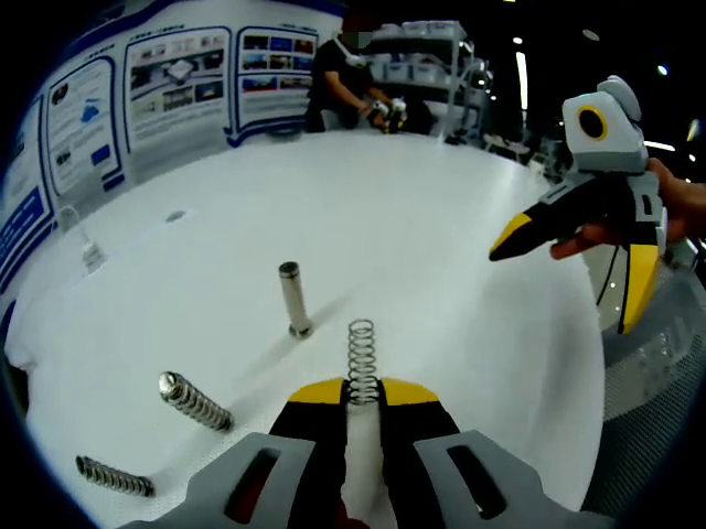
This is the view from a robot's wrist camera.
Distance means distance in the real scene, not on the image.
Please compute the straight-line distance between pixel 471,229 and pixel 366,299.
around 20.0 cm
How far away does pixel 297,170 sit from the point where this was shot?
around 47.0 cm
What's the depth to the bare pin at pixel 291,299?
around 13.2 cm
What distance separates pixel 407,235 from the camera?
around 26.9 cm
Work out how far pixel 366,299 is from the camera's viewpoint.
around 18.7 cm
